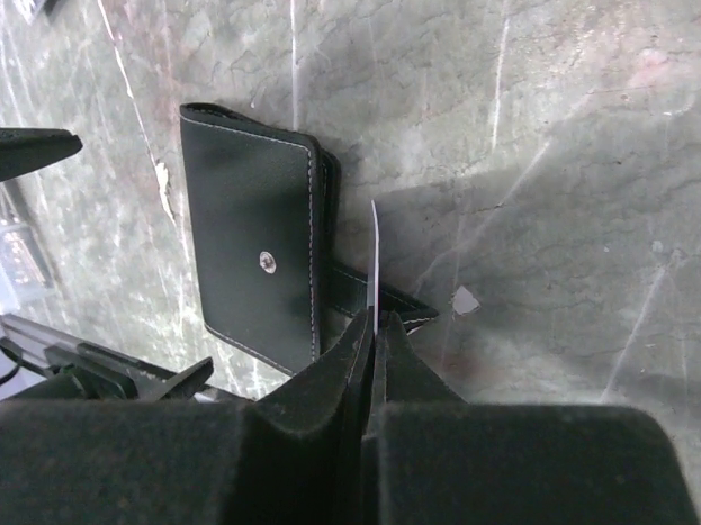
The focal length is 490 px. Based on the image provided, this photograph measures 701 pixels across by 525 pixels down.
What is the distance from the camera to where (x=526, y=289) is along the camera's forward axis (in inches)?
5.32

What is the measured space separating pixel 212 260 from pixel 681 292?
0.602 ft

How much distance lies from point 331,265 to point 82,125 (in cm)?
20.5

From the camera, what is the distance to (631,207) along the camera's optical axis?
108 millimetres

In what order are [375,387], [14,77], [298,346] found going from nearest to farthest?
[375,387]
[298,346]
[14,77]

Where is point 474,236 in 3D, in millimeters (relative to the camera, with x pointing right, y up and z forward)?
(37, 8, 141)

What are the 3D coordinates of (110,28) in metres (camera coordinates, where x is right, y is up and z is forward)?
(-0.112, 0.110, 0.239)

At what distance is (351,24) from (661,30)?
8.5 centimetres

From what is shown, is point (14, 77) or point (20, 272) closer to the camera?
point (14, 77)

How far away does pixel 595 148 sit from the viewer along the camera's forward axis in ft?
0.358

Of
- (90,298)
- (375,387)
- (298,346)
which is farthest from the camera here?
(90,298)

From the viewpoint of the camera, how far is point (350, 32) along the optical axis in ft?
0.480

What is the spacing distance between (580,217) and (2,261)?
18.16 inches

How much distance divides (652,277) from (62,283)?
46.3 centimetres

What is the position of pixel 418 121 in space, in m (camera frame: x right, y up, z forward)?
(0.020, 0.041, 0.141)

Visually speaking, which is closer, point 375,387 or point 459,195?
point 375,387

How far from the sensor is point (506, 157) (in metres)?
0.125

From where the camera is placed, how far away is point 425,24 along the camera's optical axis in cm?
12.8

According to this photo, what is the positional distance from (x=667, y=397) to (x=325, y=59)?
0.139 metres

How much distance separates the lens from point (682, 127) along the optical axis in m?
0.096

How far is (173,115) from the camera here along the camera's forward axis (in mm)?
228

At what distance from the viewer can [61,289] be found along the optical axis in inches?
17.88

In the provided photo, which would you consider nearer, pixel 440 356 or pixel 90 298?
pixel 440 356
